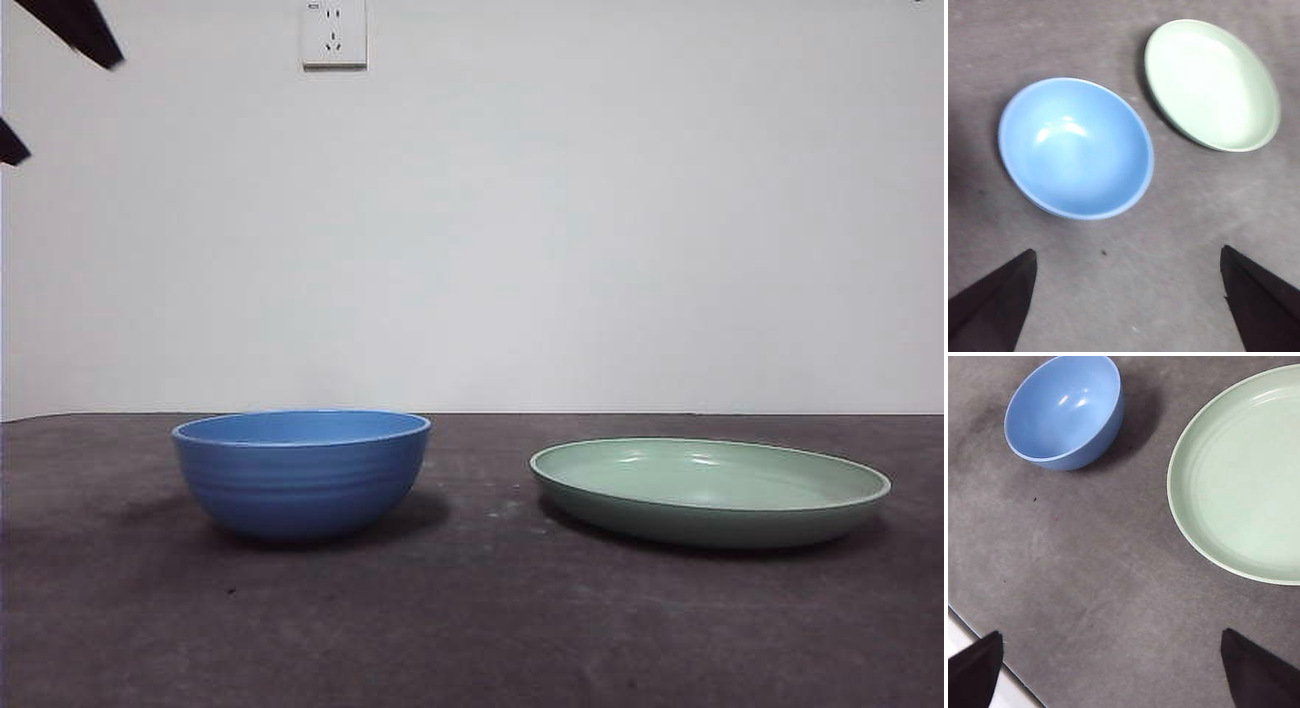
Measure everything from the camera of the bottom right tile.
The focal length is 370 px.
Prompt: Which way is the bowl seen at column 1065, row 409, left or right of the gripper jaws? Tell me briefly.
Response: left

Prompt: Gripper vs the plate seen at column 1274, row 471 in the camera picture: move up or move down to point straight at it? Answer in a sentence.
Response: Go up to aim at the plate seen at column 1274, row 471.

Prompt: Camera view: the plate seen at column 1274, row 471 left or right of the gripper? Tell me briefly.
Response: Right.

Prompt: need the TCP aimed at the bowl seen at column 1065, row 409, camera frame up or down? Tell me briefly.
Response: Should be up.

